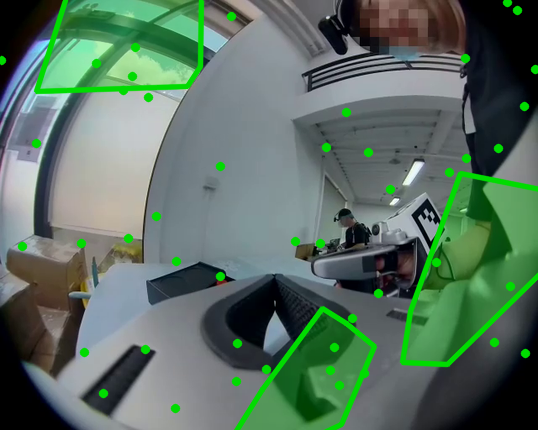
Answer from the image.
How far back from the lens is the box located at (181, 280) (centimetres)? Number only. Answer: 34
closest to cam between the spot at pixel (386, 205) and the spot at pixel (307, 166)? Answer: spot at pixel (307, 166)
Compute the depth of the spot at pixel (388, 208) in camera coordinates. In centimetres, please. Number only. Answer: 348
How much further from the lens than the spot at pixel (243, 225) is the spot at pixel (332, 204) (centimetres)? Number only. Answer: 214
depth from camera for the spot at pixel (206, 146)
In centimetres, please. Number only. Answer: 76
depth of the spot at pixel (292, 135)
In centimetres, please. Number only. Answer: 143
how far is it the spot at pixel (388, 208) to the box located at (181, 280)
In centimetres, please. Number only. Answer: 543
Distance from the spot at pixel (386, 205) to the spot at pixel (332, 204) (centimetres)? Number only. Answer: 241
